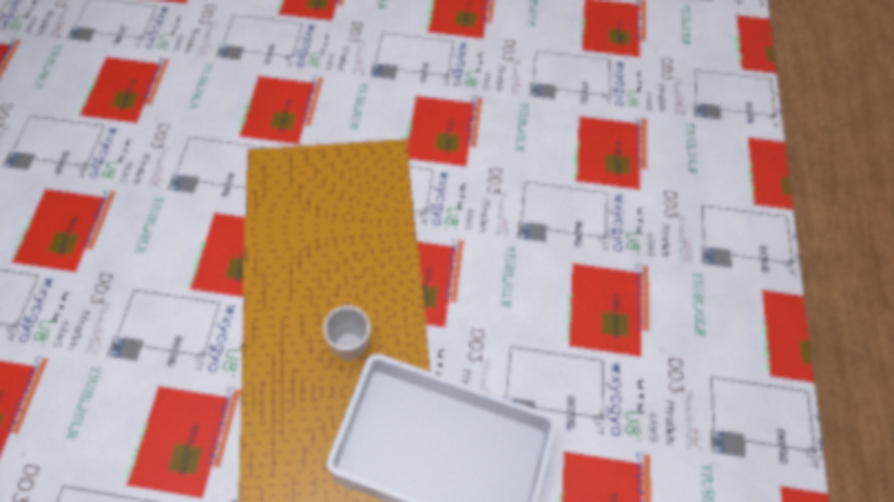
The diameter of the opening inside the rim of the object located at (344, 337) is 1.7 inches.
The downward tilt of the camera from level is 63 deg.
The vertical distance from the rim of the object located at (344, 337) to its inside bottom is 2.1 inches.
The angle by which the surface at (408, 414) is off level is 0 deg.
